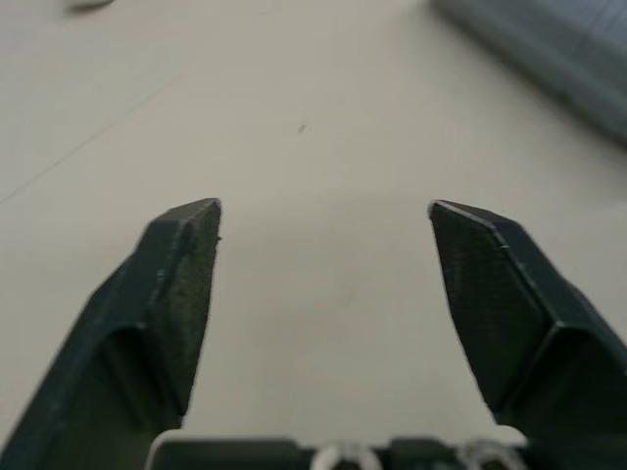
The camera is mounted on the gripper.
What's the camera's distance to point (376,454), in m? No need to be exact. 0.06
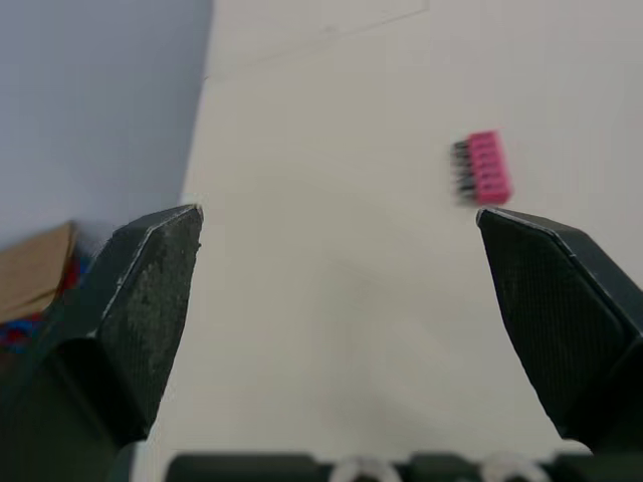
What's the camera's distance to point (191,242), in m? No need to be exact. 0.09
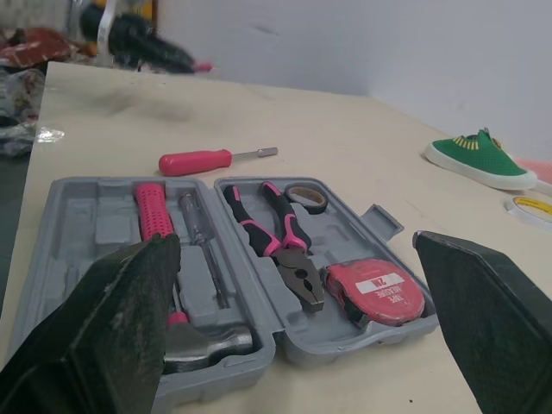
What's the camera's distance to point (103,33), in m? No need to be exact. 0.40
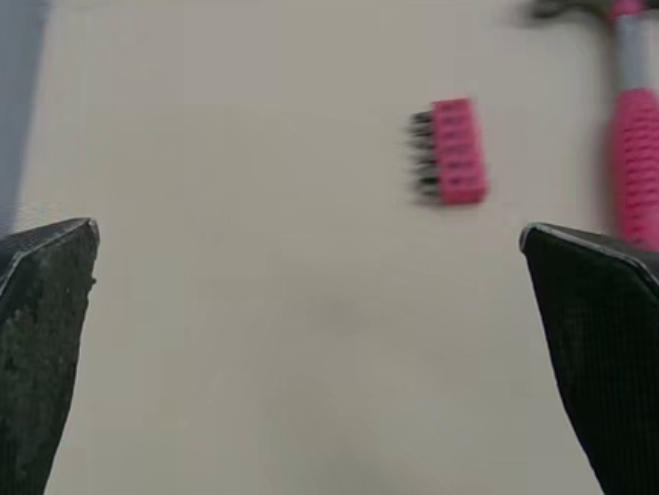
What's the camera's distance to point (17,422), in m? No need to be exact. 0.06
